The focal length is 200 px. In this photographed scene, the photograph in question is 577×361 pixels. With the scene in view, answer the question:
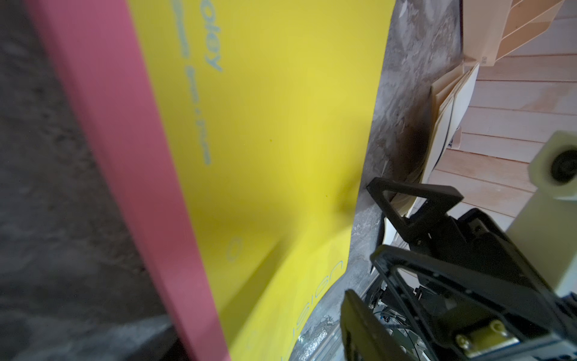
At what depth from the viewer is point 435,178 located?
0.665 m

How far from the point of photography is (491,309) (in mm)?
101

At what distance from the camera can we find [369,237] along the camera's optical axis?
0.883 feet

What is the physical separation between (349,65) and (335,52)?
0.016 meters

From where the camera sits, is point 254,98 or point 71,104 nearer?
point 71,104

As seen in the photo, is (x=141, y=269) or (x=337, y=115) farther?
(x=337, y=115)

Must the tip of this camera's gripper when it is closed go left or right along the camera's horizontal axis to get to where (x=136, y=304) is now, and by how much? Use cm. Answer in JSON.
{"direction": "left", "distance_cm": 4.9}

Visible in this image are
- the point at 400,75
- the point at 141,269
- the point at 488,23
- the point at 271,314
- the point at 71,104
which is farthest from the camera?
the point at 488,23

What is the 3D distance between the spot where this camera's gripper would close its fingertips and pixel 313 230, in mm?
50

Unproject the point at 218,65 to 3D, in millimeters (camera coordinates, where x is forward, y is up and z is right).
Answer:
(58, 32, -19)

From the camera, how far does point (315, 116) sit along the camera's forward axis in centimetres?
9.7

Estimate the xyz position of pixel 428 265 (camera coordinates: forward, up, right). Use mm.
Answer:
(111, -42, 80)

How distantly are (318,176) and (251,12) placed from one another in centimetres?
7.7

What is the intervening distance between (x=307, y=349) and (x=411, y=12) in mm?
305

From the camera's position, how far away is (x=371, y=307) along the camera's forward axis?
0.409 metres

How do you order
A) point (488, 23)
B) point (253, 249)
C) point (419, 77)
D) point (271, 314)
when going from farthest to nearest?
1. point (488, 23)
2. point (419, 77)
3. point (271, 314)
4. point (253, 249)

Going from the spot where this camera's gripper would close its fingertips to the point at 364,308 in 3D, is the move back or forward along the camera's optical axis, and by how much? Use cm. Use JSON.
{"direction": "back", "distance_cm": 1.7}

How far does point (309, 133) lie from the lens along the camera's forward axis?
0.097 m

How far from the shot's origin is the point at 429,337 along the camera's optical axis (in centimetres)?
12.3

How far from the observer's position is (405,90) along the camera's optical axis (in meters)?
0.198

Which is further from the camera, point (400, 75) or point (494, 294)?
point (400, 75)

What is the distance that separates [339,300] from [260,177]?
23.4cm

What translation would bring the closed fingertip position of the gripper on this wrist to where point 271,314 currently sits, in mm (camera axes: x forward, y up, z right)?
(31, -25, -7)

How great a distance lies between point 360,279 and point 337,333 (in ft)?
0.268

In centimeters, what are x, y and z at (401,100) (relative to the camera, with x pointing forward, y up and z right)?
(19.7, 7.7, 11.5)

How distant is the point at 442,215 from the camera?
0.600 feet

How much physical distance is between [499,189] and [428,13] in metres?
0.640
